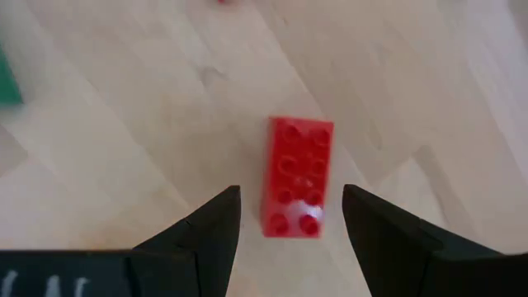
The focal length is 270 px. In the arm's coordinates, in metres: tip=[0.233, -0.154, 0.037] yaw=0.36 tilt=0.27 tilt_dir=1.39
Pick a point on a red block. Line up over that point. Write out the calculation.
Red block: at (297, 175)
Where the gripper would land: (286, 190)
Error right in the picture: about 0.005 m
Error up in the picture: about 0.005 m
Picture right, in the arm's axes = (cos(yaw), sin(yaw)) = (cos(0.36), sin(0.36)) = (0.936, 0.352)
Picture up, in the arm's axes = (-sin(yaw), cos(yaw)) = (-0.352, 0.936)
Move = error right * picture right + error up * picture up = 0.005 * (0.936, 0.352) + 0.005 * (-0.352, 0.936) = (0.003, 0.006) m
Goal = tip + move = (0.233, -0.154) + (0.003, 0.006) = (0.236, -0.148) m
Distance to move = sqrt(0.003^2 + 0.006^2) = 0.007 m
Already lined up (within 0.02 m)? 0.007 < 0.02, so yes
